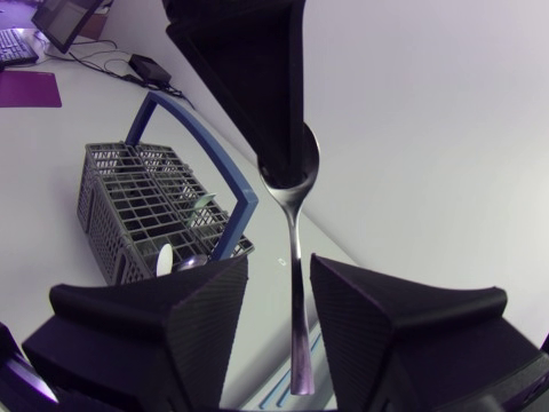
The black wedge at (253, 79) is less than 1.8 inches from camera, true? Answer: no
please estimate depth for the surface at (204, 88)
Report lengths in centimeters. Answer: Approximately 93.1 centimeters.
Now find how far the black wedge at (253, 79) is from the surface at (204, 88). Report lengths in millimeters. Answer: About 976 millimeters apart.
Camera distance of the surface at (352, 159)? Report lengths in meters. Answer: The depth is 0.704 meters.
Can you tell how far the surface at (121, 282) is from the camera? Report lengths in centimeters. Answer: 24.1 centimeters, roughly.
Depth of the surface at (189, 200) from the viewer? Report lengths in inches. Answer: Close to 12.3 inches.
